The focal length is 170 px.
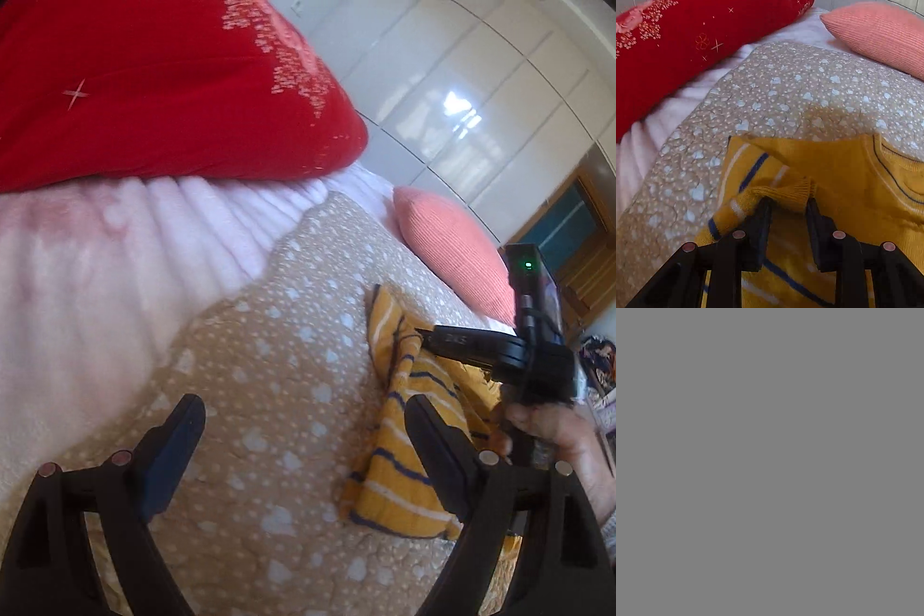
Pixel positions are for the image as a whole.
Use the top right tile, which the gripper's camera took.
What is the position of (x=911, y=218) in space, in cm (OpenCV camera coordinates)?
(13.0, 6.0, 10.7)

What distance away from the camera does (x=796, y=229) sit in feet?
0.388

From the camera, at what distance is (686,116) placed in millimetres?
227

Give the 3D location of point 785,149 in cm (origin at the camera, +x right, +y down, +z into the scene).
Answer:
(1.5, -0.4, 16.3)

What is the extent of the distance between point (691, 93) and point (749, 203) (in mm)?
239

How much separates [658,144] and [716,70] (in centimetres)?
18.7

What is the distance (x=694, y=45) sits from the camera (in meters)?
0.211

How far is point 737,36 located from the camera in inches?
10.58

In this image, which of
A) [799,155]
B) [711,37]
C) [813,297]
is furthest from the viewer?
[711,37]

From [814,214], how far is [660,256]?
0.519 feet

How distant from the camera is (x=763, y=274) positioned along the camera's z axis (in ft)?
0.336

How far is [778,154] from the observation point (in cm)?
16.0

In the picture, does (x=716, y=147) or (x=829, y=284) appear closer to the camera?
(x=829, y=284)

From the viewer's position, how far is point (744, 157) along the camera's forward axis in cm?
15.1

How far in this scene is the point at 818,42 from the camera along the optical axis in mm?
391

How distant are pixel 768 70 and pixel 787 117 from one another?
11.7 centimetres

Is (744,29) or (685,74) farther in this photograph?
(744,29)

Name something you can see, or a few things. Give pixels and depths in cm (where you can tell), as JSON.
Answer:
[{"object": "red pillow", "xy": [654, 52]}, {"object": "beige dotted quilt", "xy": [790, 93], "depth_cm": 22.9}, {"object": "yellow striped sweater", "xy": [885, 188], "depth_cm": 12.6}, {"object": "pink cushion", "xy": [899, 42], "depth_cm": 20.6}]
